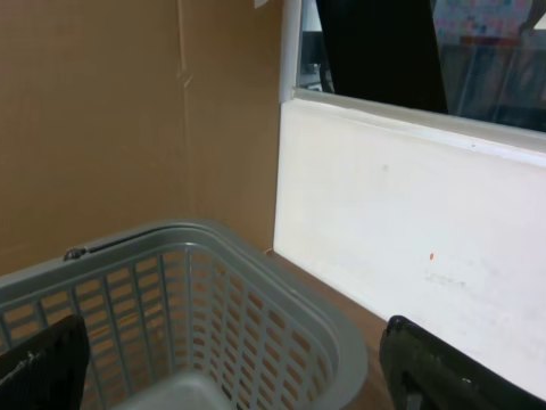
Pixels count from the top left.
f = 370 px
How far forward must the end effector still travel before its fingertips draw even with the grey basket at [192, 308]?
0.314 metres
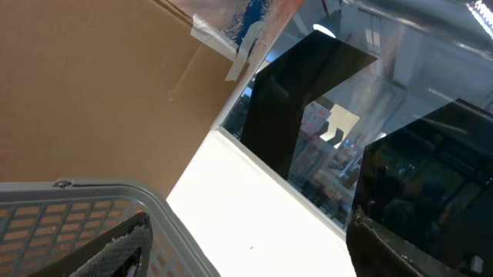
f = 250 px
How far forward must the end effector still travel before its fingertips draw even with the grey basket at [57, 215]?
0.226 metres
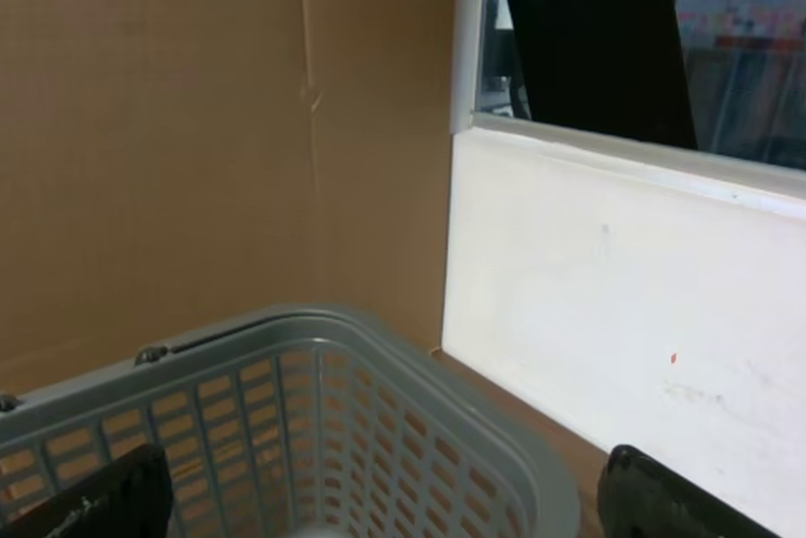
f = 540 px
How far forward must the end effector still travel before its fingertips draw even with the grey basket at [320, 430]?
0.314 metres
